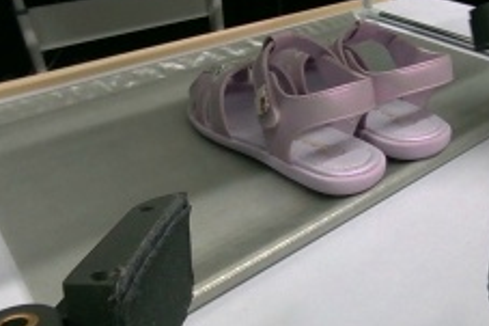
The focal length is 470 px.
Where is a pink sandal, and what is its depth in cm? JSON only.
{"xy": [283, 124], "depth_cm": 26.0}
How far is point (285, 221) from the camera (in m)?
0.26
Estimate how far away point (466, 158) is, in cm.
31.1
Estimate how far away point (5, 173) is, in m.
0.29
